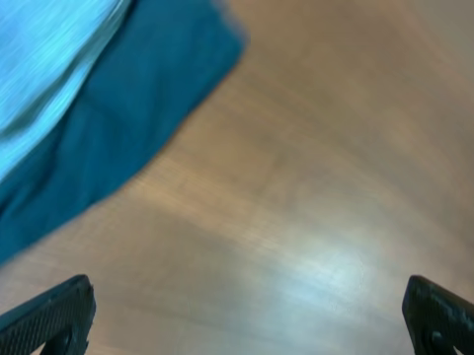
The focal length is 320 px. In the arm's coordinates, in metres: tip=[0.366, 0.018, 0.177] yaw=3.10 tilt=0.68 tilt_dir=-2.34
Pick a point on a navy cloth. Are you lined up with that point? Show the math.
Navy cloth: pixel (173, 50)
Going straight down, the gripper lands at: (139, 225)
Offset right in the picture ~ 0.019 m
Offset up in the picture ~ 0.142 m
Picture right, in the arm's axes = (cos(yaw), sin(yaw)) = (cos(3.10), sin(3.10)) = (-0.999, 0.042)
Picture up, in the arm's axes = (-sin(yaw), cos(yaw)) = (-0.042, -0.999)
Move = offset right * picture right + offset up * picture up = 0.019 * (-0.999, 0.042) + 0.142 * (-0.042, -0.999) = (-0.025, -0.141) m
Goal = tip + move = (0.366, 0.018) + (-0.025, -0.141) = (0.341, -0.123) m
Length of the move = sqrt((-0.025)**2 + (-0.141)**2) = 0.143 m
Lined up (within 0.02 m)? 0.143 >= 0.02, so no
